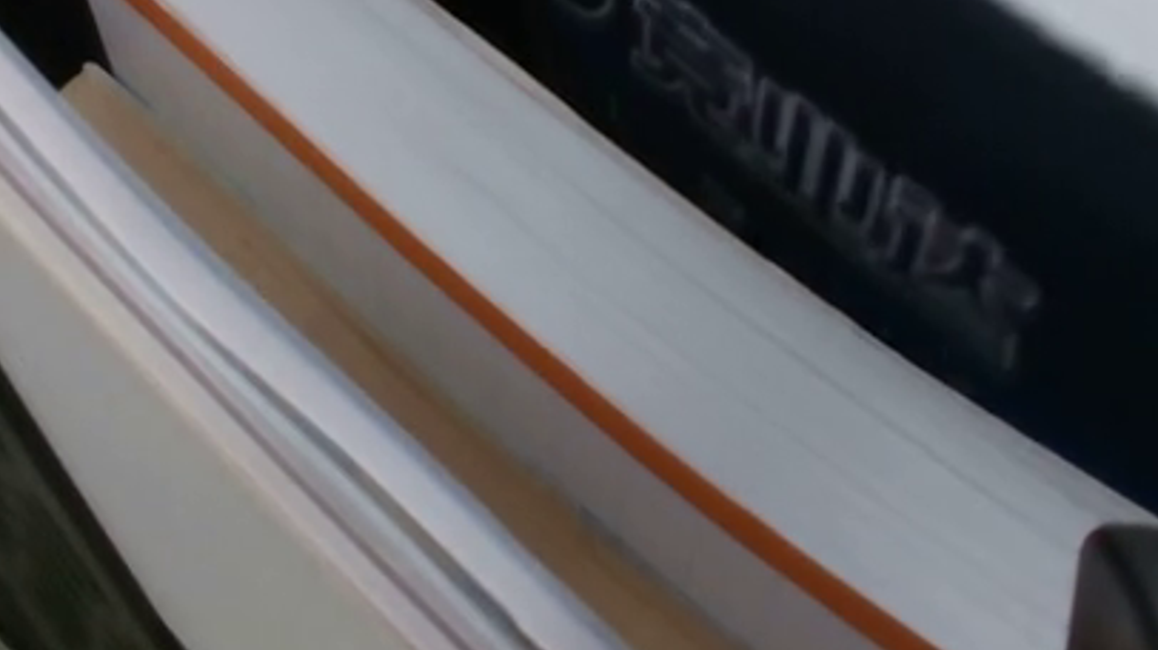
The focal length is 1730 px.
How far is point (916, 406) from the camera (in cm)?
16.4
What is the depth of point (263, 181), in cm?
19.1
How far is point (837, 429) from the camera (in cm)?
16.2
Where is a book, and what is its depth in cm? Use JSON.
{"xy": [805, 483], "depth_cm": 15.8}
